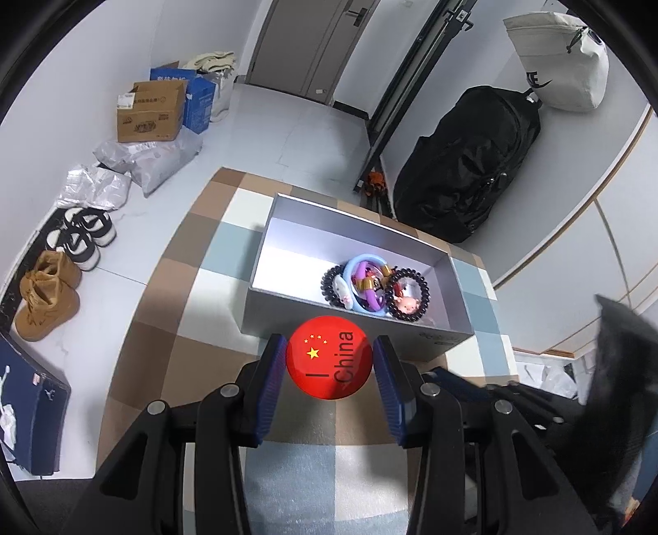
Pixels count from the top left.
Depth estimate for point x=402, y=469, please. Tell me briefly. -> Estimated at 15.4 cm.
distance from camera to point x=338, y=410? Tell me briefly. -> Somewhere near 17.2 cm.
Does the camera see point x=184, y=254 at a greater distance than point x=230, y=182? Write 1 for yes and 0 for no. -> 0
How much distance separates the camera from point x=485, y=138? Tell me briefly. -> It's roughly 36.2 cm from the lens.
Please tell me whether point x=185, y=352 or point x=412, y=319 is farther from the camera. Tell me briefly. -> That's point x=412, y=319.
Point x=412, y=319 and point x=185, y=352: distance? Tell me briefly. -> approx 18.9 cm
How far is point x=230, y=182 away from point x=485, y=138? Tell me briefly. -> approx 45.5 cm
